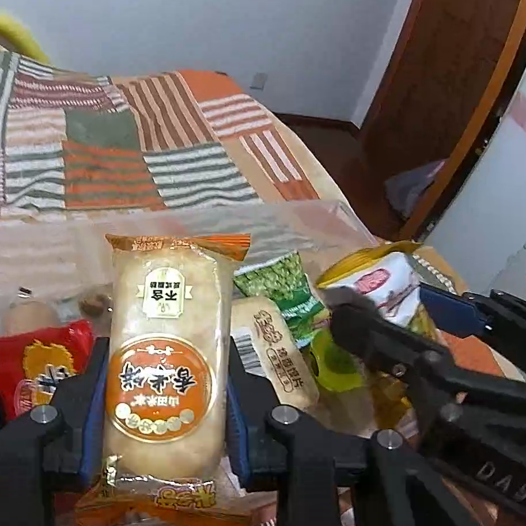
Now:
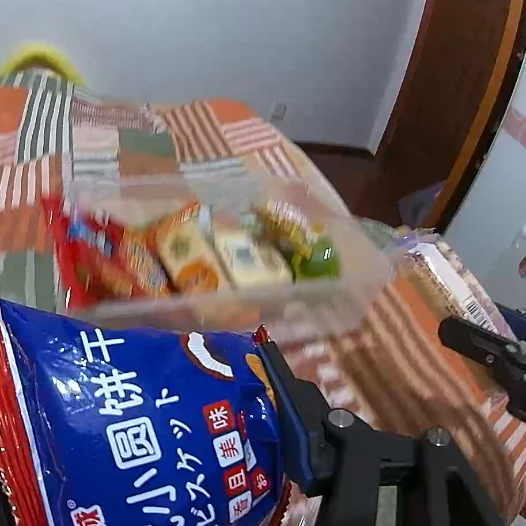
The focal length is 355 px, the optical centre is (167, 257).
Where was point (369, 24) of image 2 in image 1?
out of view
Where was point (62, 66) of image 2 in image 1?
[17, 35]
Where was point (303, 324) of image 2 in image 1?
hidden
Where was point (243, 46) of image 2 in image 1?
[222, 12]
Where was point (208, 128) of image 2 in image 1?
[182, 106]
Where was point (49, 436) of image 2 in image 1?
on the gripper
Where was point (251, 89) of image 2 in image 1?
[229, 58]
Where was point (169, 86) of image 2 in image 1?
[137, 54]
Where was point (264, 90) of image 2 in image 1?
[242, 60]
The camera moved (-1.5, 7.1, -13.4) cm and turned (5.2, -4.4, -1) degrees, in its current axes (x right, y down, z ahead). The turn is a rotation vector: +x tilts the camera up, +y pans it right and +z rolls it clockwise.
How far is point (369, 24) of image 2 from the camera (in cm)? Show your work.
Match in image 1: out of view, so can't triangulate
Depth by eye ~ 146.1 cm
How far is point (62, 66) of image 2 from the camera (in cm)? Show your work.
Match in image 1: (17, 35)
Lens distortion: too large to triangulate
Depth by eye ~ 132.5 cm
